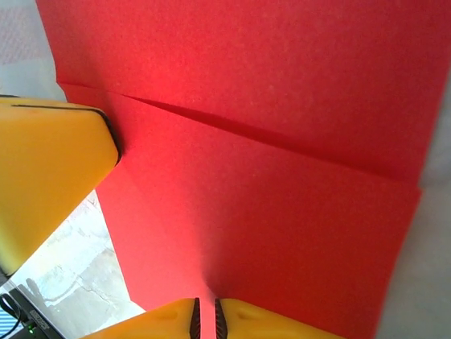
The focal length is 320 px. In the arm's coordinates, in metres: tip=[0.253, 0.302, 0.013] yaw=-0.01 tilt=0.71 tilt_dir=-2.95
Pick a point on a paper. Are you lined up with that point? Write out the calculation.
Paper: at (272, 161)
Spot straight below the gripper: (215, 306)
Offset right in the image ≈ 0.013 m
Offset up in the image ≈ 0.054 m
Image right, in the arm's axes = (cos(yaw), sin(yaw)) = (cos(-0.01), sin(-0.01)) = (1.000, -0.010)
Image up, in the arm's axes = (-sin(yaw), cos(yaw)) = (0.010, 1.000)
Move = offset right * image right + offset up * image up = 0.013 * (1.000, -0.010) + 0.054 * (0.010, 1.000) = (0.014, 0.054) m
New position = tip + move = (0.253, 0.302) + (0.014, 0.054) = (0.267, 0.356) m
Length of the move = sqrt(0.014^2 + 0.054^2) = 0.056 m
Lined up (within 0.02 m)? 0.056 >= 0.02, so no
